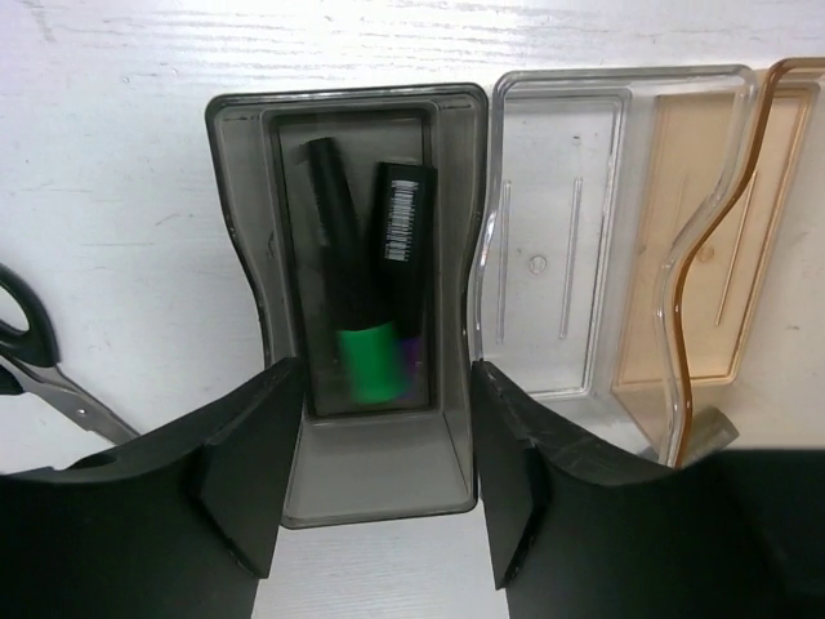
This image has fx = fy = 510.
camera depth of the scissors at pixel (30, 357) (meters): 0.224
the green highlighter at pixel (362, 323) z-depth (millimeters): 212
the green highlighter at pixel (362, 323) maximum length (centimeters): 11.5
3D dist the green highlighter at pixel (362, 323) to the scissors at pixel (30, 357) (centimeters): 15.2
